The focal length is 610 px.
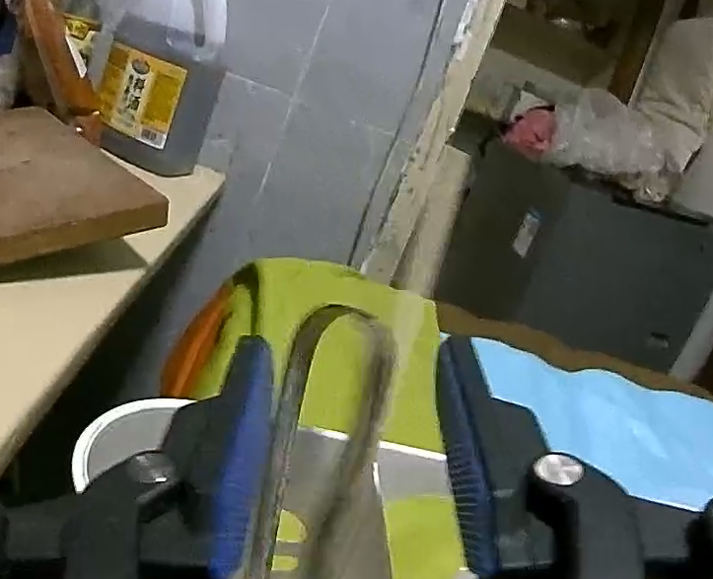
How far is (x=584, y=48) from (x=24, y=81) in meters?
1.89

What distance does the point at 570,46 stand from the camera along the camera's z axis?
1899 mm

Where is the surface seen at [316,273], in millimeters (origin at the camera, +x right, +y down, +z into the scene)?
(-35, -13, 524)

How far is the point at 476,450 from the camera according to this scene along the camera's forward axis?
91 millimetres

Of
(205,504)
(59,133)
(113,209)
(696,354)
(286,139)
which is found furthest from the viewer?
(696,354)

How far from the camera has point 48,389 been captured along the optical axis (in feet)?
0.93

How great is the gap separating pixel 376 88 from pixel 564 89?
1.52 metres

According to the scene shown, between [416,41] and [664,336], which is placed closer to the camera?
[416,41]

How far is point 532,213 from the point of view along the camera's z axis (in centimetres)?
125.3

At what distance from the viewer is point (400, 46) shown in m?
0.69

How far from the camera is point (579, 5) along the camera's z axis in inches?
72.42

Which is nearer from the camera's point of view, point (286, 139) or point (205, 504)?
point (205, 504)

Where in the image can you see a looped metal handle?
[334,401]

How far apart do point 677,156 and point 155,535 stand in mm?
1713

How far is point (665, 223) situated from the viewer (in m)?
1.18

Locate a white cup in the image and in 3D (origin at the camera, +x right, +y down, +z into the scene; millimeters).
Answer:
(128, 431), at (-51, 33, 128)

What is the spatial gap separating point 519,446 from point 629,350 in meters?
1.35

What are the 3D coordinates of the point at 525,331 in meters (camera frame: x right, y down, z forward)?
(0.166, 0.045, 0.583)

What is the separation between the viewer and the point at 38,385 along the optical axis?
0.920 feet
